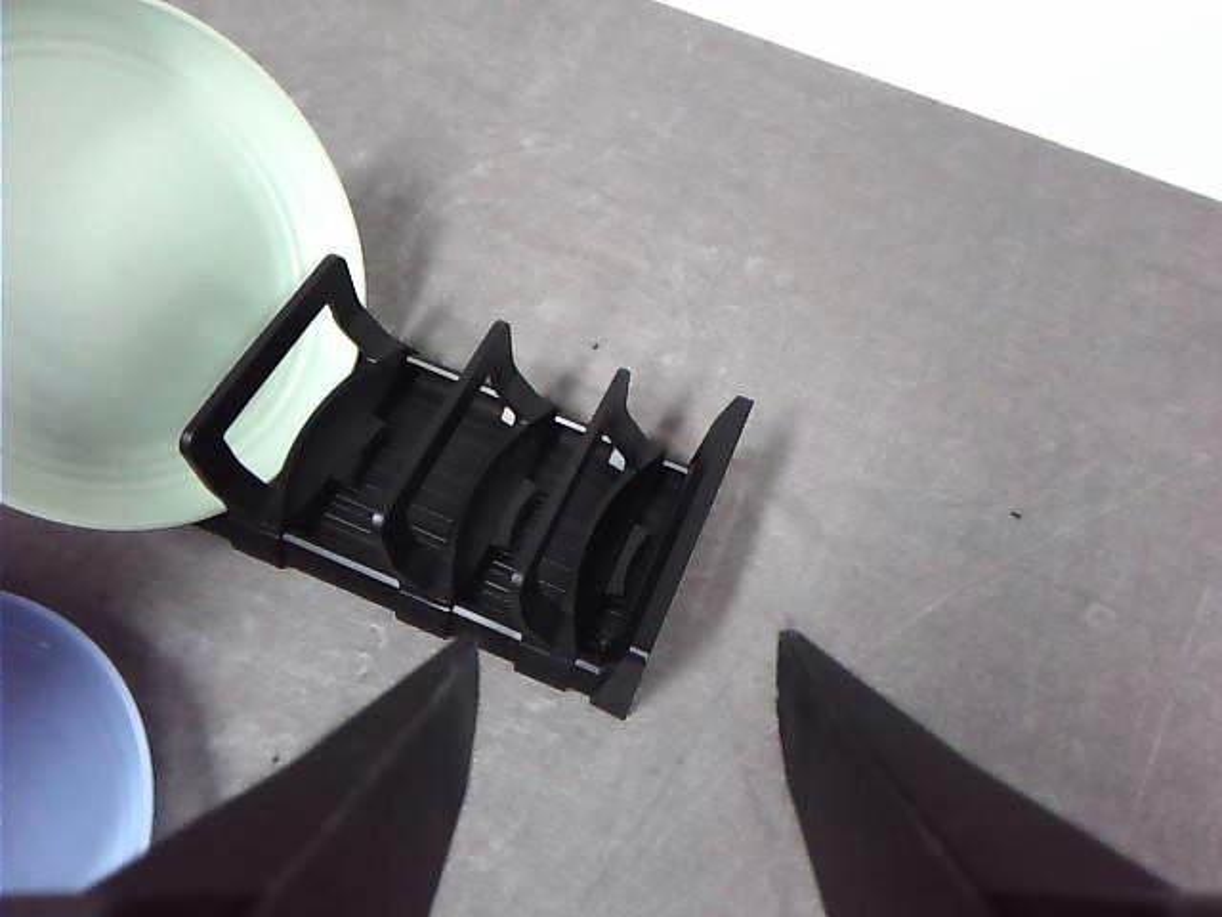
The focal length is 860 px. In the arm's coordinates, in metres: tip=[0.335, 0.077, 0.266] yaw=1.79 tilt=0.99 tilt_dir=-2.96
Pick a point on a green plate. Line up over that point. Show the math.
Green plate: at (136, 251)
Spot straight below the gripper: (589, 909)
Gap right in the image: about -0.191 m
Gap up in the image: about 0.220 m
Image right, in the arm's axes = (cos(yaw), sin(yaw)) = (cos(1.79), sin(1.79)) = (-0.217, 0.976)
Image up, in the arm's axes = (-sin(yaw), cos(yaw)) = (-0.976, -0.217)
Move = gap right * image right + gap up * image up = -0.191 * (-0.217, 0.976) + 0.220 * (-0.976, -0.217) = (-0.173, -0.234) m
Target = tip + move = (0.335, 0.077) + (-0.173, -0.234) = (0.162, -0.157) m
Length of the move = sqrt((-0.173)^2 + (-0.234)^2) = 0.291 m
Lined up already (within 0.02 m)? 0.291 >= 0.02, so no
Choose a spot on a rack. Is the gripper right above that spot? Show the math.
Rack: at (476, 507)
Spot straight below the gripper: (589, 909)
Gap right in the image: about -0.053 m
Gap up in the image: about 0.147 m
Image right, in the arm's axes = (cos(yaw), sin(yaw)) = (cos(1.79), sin(1.79)) = (-0.217, 0.976)
Image up, in the arm's axes = (-sin(yaw), cos(yaw)) = (-0.976, -0.217)
Move = gap right * image right + gap up * image up = -0.053 * (-0.217, 0.976) + 0.147 * (-0.976, -0.217) = (-0.132, -0.084) m
Target = tip + move = (0.335, 0.077) + (-0.132, -0.084) = (0.203, -0.007) m
Length of the move = sqrt((-0.132)^2 + (-0.084)^2) = 0.156 m
Lined up (within 0.02 m)? 0.156 >= 0.02, so no
